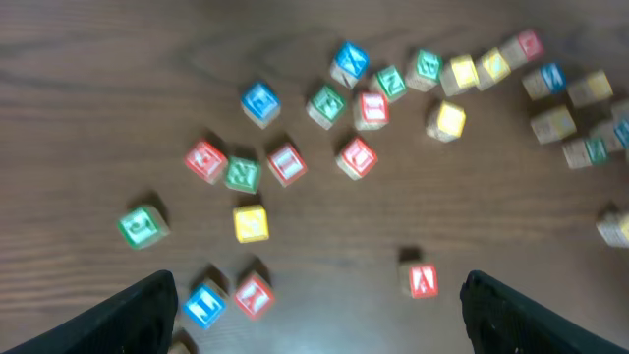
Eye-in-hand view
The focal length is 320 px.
With columns numbered from the right edge, is the column shift that would bring the blue block seen at (x=206, y=306) to the centre positive or negative?
Negative
When the gripper slides sideways to push the yellow block seen at (x=250, y=215), which side of the gripper trails, right or left, from the camera's view?
Right
